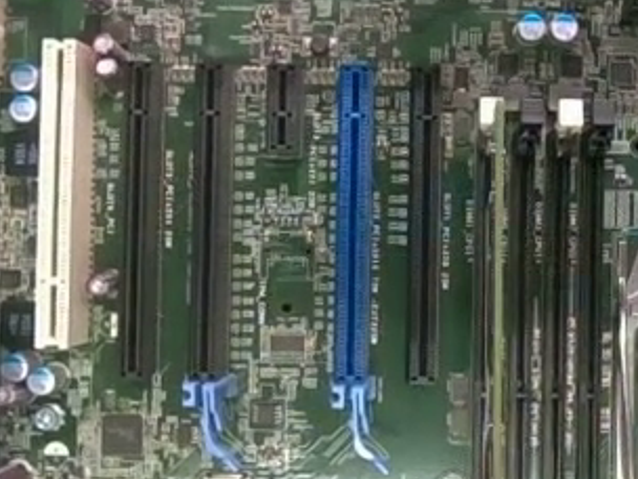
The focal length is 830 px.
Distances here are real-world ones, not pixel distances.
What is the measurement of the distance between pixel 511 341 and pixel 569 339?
0.057 feet

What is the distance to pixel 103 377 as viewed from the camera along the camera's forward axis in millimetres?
255

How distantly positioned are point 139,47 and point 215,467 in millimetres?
125

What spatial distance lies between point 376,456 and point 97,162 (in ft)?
0.389

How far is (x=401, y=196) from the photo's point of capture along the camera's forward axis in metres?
0.242

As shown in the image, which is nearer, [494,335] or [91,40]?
[494,335]

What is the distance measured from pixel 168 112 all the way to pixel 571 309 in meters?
0.132

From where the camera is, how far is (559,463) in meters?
0.234

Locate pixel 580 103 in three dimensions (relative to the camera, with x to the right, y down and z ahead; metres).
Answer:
(0.071, -0.037, 0.216)

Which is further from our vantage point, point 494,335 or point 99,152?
point 99,152

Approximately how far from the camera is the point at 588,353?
0.233 meters

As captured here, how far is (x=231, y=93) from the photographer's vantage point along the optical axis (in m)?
0.248

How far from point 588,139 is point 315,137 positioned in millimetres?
79

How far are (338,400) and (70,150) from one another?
0.101m

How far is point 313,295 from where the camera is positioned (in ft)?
0.808

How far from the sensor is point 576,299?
234mm

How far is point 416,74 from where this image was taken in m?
0.232

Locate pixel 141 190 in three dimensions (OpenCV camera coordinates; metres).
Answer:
(-0.049, -0.014, 0.247)

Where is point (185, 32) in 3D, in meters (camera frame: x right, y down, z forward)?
(-0.038, -0.061, 0.251)

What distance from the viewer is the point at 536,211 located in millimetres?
235
